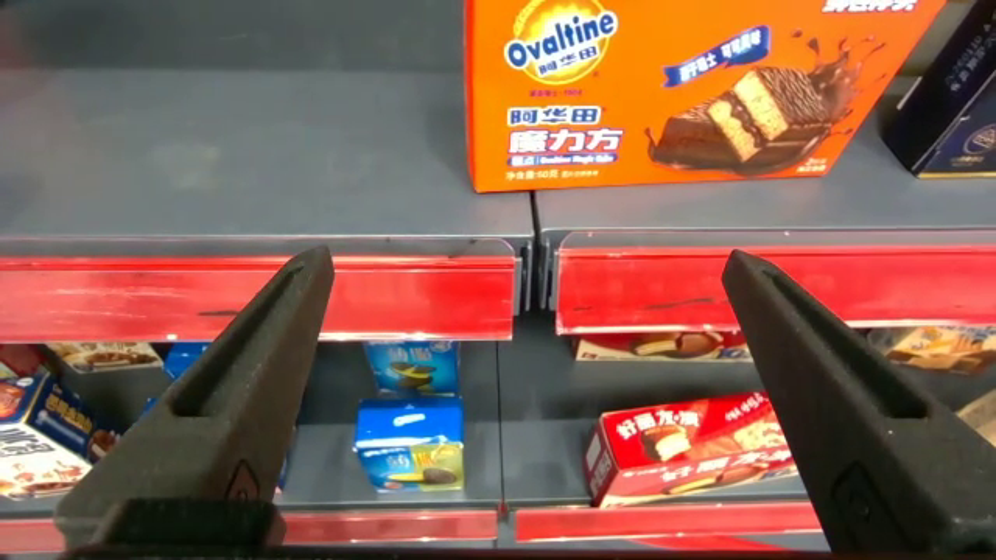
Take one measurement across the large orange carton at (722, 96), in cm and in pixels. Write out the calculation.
True size ≈ 17.5 cm
Edges: (467, 96), (878, 96)
Size in the image = 878 - 467 = 411 px
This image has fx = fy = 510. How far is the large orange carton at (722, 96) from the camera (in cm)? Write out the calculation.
Depth = focal length × true size / size in the image = 510 × 17.5 / 411 = 21.7 cm
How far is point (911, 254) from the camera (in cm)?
22.2
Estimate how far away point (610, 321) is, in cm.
23.3
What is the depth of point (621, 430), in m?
0.476
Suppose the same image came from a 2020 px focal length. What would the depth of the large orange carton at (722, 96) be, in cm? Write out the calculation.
Depth = focal length × true size / size in the image = 2020 × 17.5 / 411 = 86.0 cm
